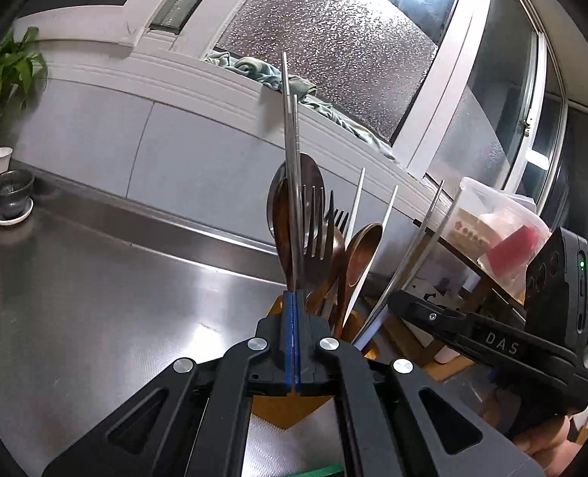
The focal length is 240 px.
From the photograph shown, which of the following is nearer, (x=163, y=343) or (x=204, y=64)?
(x=163, y=343)

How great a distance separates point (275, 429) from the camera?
0.501 feet

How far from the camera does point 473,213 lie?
333 mm

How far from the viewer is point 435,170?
17.10 inches

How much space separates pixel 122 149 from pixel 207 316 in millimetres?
232

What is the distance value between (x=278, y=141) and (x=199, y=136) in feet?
0.324

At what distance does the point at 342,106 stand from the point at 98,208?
380 mm

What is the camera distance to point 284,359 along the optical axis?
7.5cm

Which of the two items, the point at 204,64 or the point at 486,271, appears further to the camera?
the point at 486,271

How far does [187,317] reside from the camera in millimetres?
222

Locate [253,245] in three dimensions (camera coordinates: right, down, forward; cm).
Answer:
(-5.7, 0.9, 33.2)

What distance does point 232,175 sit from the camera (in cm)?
28.7

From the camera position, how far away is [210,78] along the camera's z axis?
21.7 cm

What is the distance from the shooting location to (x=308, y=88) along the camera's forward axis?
0.232 metres

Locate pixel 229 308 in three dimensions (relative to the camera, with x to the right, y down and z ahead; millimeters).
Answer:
(-77, 84, 268)

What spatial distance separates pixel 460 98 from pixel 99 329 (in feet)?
2.303

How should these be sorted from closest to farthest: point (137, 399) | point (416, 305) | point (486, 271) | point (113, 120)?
1. point (137, 399)
2. point (416, 305)
3. point (113, 120)
4. point (486, 271)

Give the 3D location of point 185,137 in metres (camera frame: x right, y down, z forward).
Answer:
(-0.131, -0.122, 0.245)

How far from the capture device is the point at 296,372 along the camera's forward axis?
0.239 ft

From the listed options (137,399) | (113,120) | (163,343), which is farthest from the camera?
(113,120)

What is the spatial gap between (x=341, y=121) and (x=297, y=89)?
86 millimetres

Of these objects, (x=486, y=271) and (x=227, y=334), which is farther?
(x=486, y=271)

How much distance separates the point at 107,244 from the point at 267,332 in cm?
27.5
